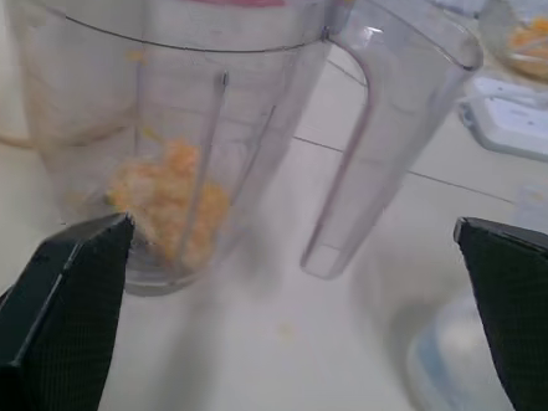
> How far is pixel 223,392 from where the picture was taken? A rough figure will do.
23 cm.
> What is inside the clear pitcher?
Orange bits of food
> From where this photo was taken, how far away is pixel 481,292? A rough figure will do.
10 cm.
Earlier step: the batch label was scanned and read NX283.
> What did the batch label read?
The batch label read NX283.
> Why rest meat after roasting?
To keep it juicy
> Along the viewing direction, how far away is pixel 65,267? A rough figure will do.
7 cm.
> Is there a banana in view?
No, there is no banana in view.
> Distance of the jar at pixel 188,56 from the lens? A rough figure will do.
14 cm.
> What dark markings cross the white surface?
Lines
